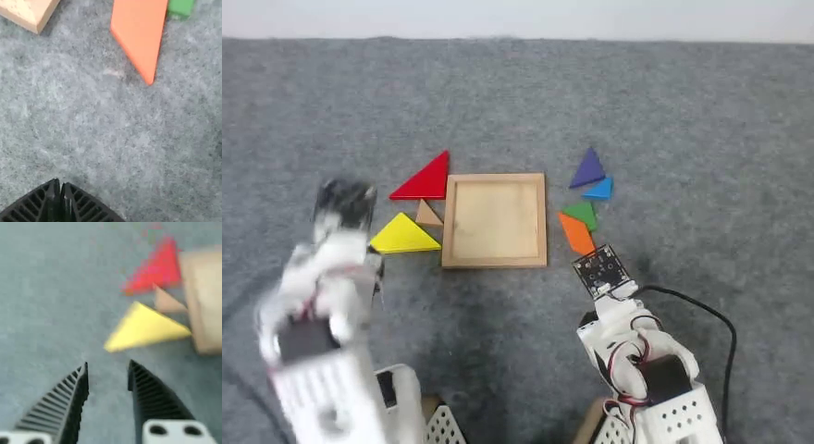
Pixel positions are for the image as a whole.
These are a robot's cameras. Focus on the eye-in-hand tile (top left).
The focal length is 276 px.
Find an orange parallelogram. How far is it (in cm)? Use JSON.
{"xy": [140, 29], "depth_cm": 15.8}
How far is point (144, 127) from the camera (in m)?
0.16
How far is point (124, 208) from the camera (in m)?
0.16
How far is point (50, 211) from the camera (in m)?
0.12
